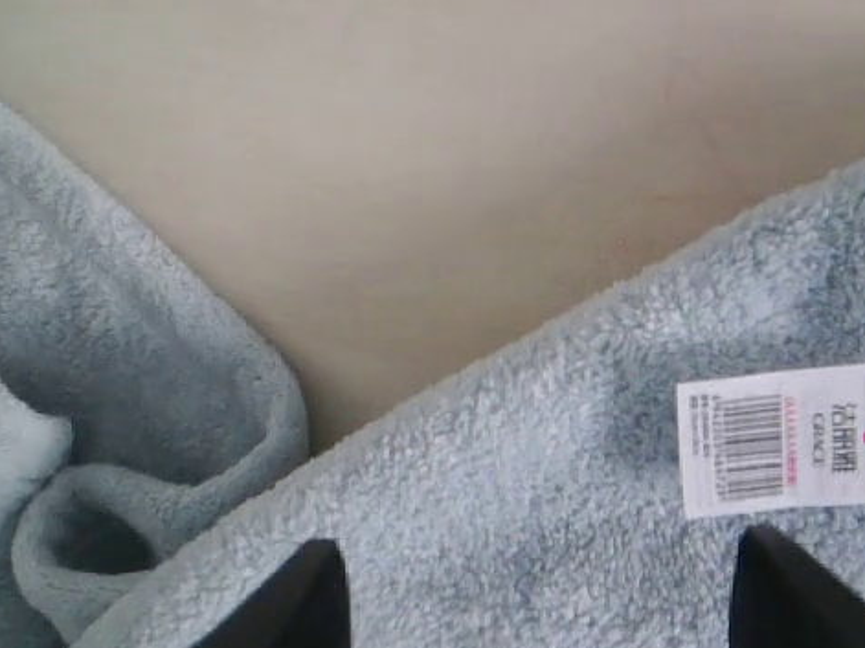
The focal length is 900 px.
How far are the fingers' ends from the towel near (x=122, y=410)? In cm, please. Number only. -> 18.3
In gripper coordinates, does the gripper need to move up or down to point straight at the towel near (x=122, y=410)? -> down
